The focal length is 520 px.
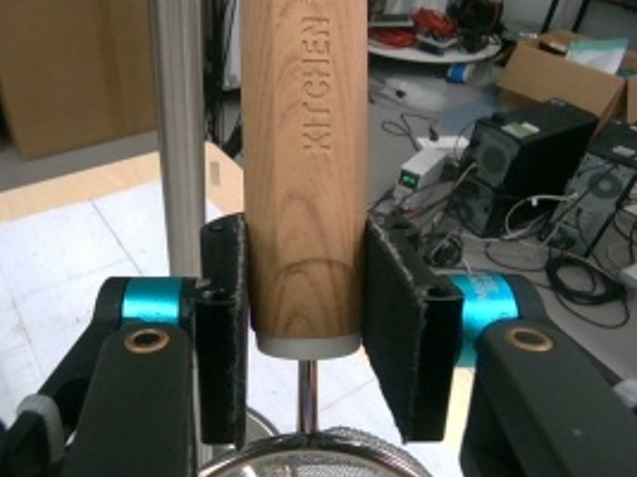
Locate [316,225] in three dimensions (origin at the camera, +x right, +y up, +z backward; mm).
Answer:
(-1, 2, -98)

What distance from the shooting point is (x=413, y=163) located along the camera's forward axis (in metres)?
1.86

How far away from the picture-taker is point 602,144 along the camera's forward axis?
166.2cm

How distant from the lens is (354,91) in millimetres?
101

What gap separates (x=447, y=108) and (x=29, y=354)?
2.50 m

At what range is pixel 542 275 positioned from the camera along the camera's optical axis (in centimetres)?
170.2

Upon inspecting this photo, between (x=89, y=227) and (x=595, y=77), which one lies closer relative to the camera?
(x=89, y=227)

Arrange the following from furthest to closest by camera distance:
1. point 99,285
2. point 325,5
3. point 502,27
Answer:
point 502,27
point 99,285
point 325,5

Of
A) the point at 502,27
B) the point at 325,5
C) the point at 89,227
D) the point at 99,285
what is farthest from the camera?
the point at 502,27

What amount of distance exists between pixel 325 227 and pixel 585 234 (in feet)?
5.96

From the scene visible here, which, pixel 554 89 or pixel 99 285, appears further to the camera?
pixel 554 89

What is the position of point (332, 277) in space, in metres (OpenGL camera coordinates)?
(0.002, -0.007, -0.099)

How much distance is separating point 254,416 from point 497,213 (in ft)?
4.85

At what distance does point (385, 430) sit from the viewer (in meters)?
0.43

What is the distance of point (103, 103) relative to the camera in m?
1.92

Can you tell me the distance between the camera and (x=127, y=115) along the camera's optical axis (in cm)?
201.0

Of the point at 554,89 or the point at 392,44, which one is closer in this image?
the point at 554,89

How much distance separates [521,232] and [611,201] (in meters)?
0.27

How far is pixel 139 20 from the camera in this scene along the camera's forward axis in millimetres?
1824

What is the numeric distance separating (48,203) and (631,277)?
159.4 centimetres

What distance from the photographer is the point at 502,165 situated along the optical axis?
1.65 metres

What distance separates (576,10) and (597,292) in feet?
6.73

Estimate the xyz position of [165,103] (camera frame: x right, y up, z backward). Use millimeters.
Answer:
(-66, 58, -215)
